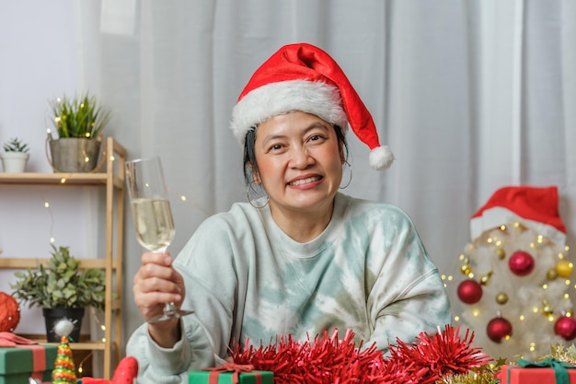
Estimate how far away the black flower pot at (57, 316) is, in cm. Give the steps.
Opposite edges: (42, 312), (84, 312)
Real size ≈ 13.5 cm
Size in pixels = 84 − 42 = 42 px
Focal length ≈ 780 px
Distance from the camera = focal length × real size ÷ size in pixels = 780 × 13.5 ÷ 42 = 250.7 cm
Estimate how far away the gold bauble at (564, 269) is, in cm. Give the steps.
Opposite edges: (564, 259), (564, 277)
Real size ≈ 5.7 cm
Size in pixels = 277 − 259 = 18 px
Distance from the camera = focal length × real size ÷ size in pixels = 780 × 5.7 ÷ 18 = 247.0 cm
